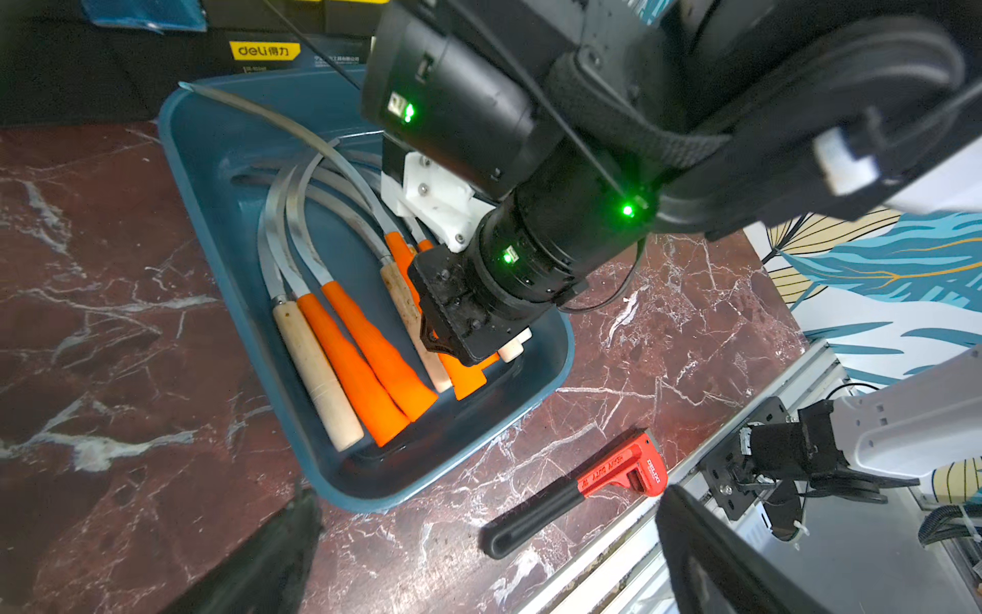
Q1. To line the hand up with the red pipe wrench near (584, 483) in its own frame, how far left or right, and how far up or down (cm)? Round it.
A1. It's 10 cm to the right and 22 cm down in the gripper's frame.

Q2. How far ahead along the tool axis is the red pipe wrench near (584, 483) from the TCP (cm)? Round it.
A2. Around 18 cm to go.

